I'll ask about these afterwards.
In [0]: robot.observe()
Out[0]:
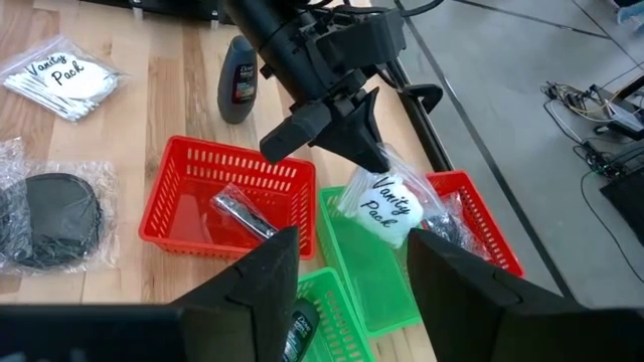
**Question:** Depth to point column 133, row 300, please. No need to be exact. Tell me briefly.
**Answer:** About 287 mm.

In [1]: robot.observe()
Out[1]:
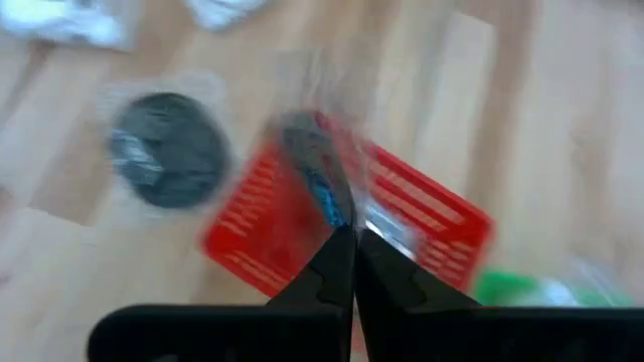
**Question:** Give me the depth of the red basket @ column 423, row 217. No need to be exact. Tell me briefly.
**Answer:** Looks like 244 mm.

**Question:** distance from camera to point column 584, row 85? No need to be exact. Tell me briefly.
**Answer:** About 318 mm from the camera.

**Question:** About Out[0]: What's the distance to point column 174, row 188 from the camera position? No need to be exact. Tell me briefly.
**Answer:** Close to 336 mm.

